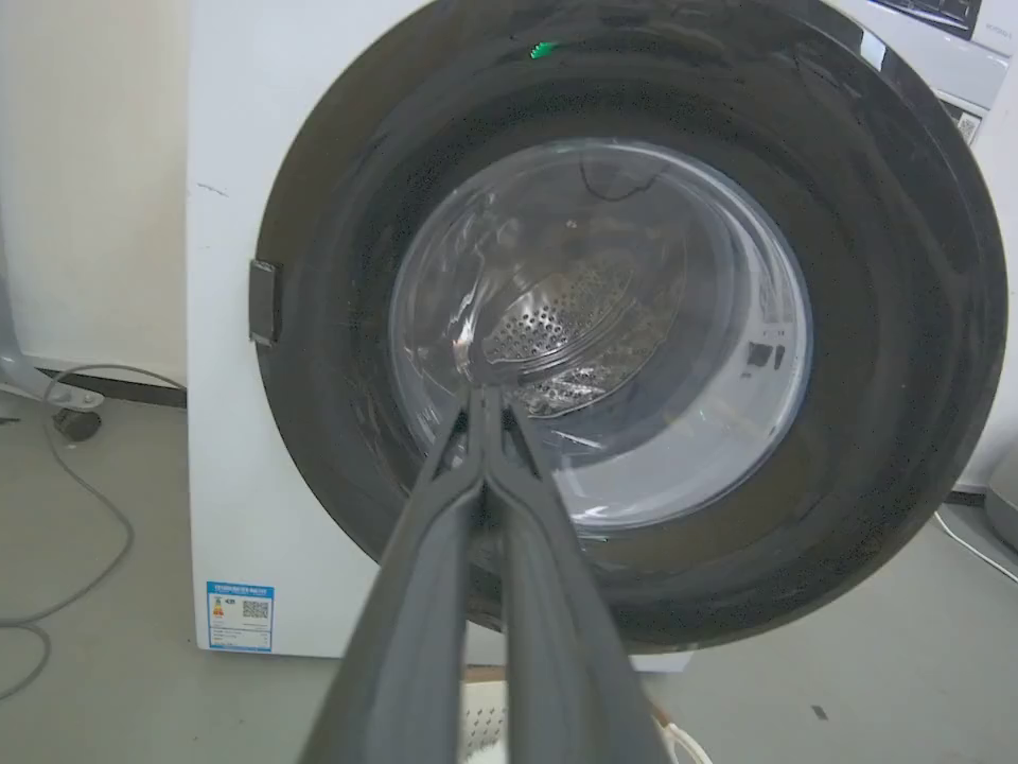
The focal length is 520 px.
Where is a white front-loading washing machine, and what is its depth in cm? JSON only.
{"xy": [615, 205], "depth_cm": 43.3}
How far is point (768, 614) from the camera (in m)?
0.388
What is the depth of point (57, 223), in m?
0.865
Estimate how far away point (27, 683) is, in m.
0.537
